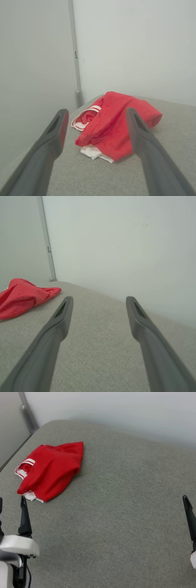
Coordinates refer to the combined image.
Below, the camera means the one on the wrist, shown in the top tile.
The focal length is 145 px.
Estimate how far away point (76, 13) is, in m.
0.729
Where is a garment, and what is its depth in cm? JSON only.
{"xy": [113, 127], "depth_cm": 30.2}
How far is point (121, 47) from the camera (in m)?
0.689
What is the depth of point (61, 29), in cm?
68.5
